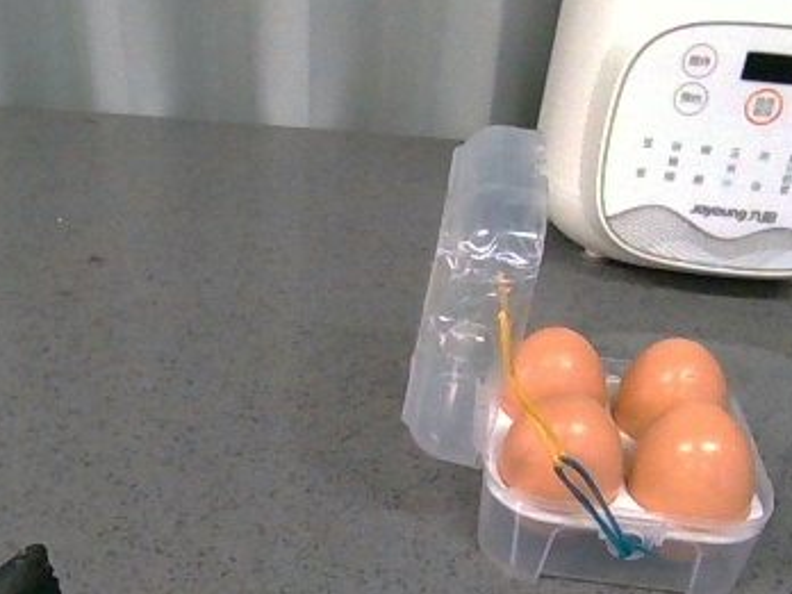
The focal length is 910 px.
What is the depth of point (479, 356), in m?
0.28
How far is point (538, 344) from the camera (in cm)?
35.0
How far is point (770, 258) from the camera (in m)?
0.51
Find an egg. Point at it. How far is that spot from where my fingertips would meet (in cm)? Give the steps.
Where the fingertips would meet: at (424, 583), depth ≈ 10.2 cm
Egg: at (693, 467), depth ≈ 30.6 cm
Forward = object depth - fingertip depth = 30.6 - 10.2 = 20.4 cm
Right of the fingertips ≈ 10.9 cm
Down from the fingertips ≈ 0.4 cm
Distance = sqrt(forward^2 + right^2 + down^2) = sqrt(20.4^2 + 10.9^2 + 0.4^2) = 23.1 cm
